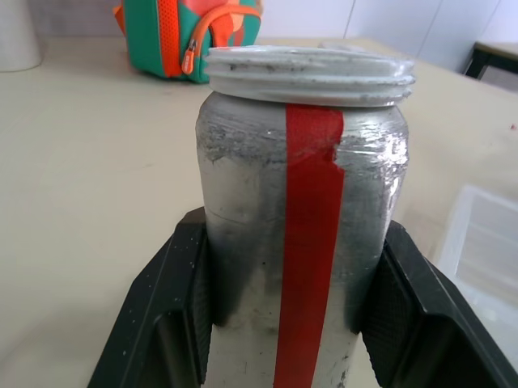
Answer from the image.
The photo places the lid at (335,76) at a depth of 5.8 cm.
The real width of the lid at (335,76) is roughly 1.1 cm.
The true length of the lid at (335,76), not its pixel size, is 4.1 cm.
